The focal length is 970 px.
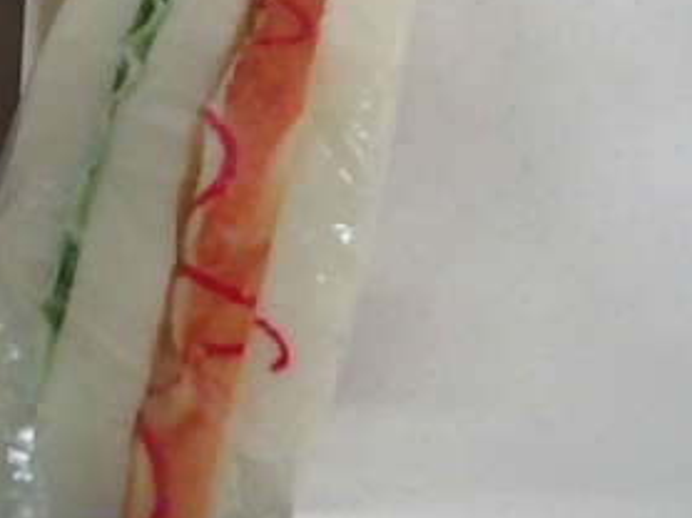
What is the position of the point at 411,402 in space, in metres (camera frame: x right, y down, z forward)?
(0.015, 0.033, 0.228)

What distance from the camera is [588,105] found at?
0.195 metres

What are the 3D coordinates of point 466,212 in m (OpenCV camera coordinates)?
(0.025, -0.010, 0.205)

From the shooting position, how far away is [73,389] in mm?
120

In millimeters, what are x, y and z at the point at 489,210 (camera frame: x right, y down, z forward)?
(29, -10, 205)

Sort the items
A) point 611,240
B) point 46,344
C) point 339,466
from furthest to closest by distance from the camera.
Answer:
point 339,466 → point 611,240 → point 46,344

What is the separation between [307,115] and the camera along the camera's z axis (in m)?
0.137

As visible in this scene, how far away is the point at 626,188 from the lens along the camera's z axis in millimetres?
204

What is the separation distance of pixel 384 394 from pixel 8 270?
0.117 m

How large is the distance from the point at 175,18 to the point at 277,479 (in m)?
0.068

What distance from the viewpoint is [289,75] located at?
138 mm

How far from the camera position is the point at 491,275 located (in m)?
0.213

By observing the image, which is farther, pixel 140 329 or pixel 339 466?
pixel 339 466

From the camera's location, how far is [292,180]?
0.134 meters

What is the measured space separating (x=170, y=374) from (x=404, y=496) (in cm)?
13.1

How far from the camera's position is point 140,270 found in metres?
0.126

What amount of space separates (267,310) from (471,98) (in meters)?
0.083

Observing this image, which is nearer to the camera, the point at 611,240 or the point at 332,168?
the point at 332,168

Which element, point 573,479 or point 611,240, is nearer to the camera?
point 611,240

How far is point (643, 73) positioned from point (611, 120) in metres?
0.011

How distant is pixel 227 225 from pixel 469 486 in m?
0.133

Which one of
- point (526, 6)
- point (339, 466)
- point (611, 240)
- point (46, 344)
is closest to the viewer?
point (46, 344)

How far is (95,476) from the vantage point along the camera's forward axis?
0.386 ft
